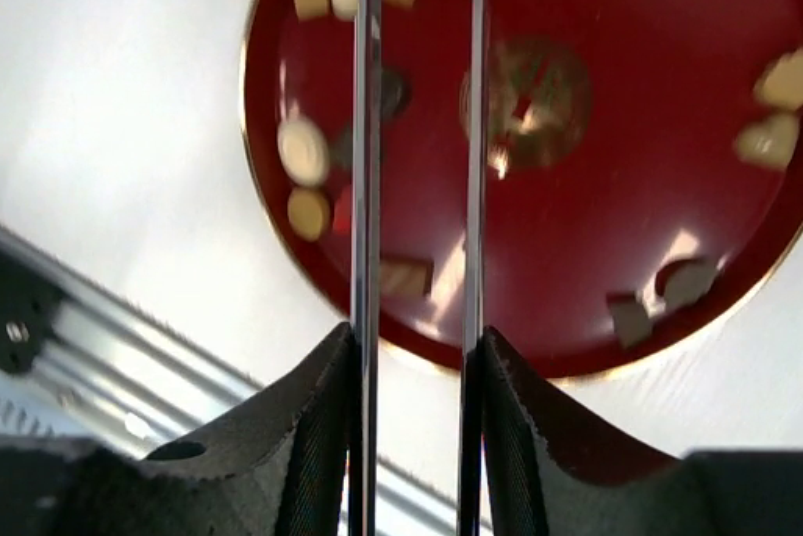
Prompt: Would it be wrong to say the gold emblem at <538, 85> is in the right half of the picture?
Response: no

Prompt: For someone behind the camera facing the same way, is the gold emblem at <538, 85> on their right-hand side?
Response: yes

